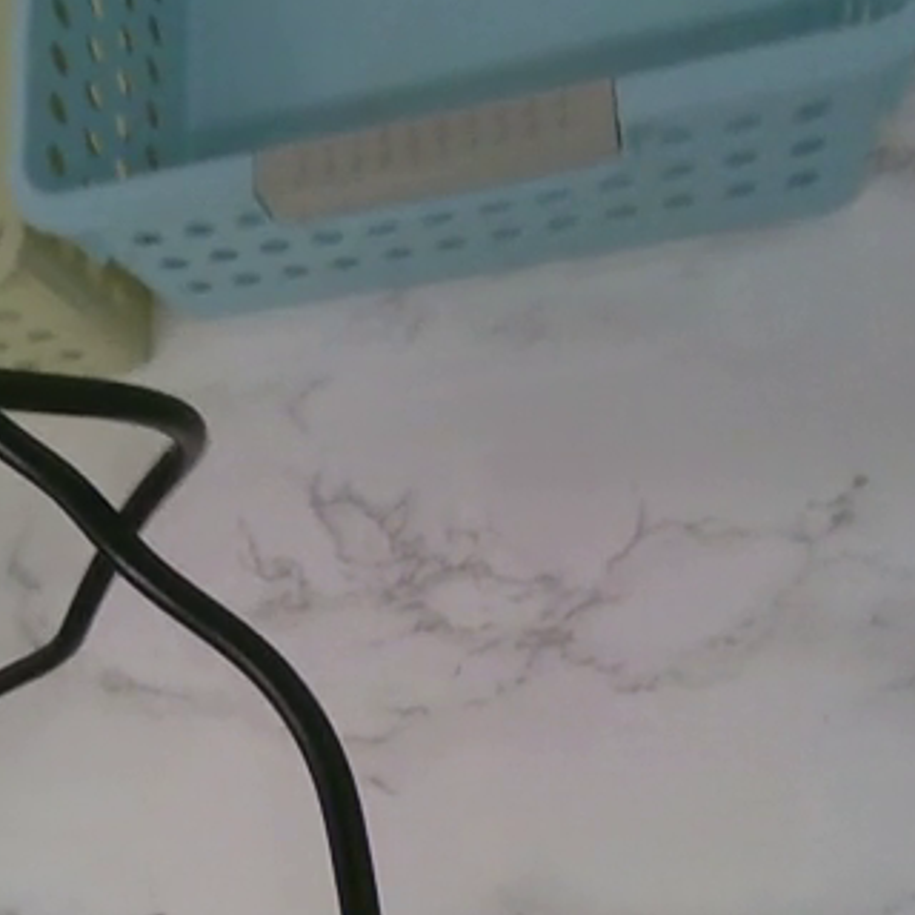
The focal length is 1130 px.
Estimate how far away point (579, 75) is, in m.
0.321
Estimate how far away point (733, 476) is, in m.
0.290
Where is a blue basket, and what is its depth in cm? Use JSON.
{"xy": [287, 101], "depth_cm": 34.9}
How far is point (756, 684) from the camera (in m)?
0.278
